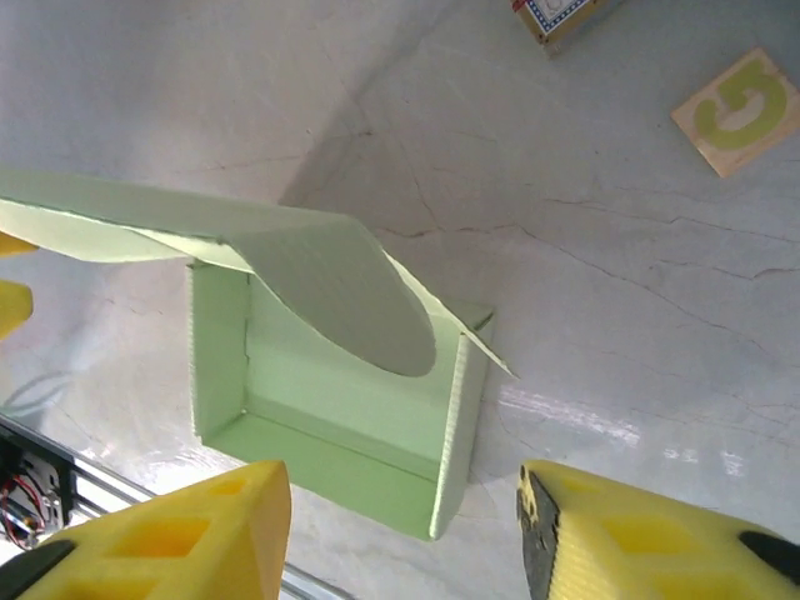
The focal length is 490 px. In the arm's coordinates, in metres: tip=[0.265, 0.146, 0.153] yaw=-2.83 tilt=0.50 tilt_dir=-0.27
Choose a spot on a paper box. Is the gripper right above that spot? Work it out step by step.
Paper box: pixel (328, 413)
Where the gripper would land: (531, 322)
Error right in the picture ≈ -0.114 m
Error up in the picture ≈ -0.065 m
Picture right, in the arm's axes = (cos(yaw), sin(yaw)) = (cos(-2.83), sin(-2.83)) = (-0.952, -0.307)
Picture up, in the arm's axes = (-sin(yaw), cos(yaw)) = (0.307, -0.952)
Move = error right × picture right + error up × picture up = -0.114 × (-0.952, -0.307) + (-0.065) × (0.307, -0.952) = (0.089, 0.097) m
Target = tip + move = (0.265, 0.146) + (0.089, 0.097) = (0.354, 0.243) m
Length of the move = √(0.089² + 0.097²) = 0.132 m
Lined up (within 0.02 m)? 0.132 ≥ 0.02, so no
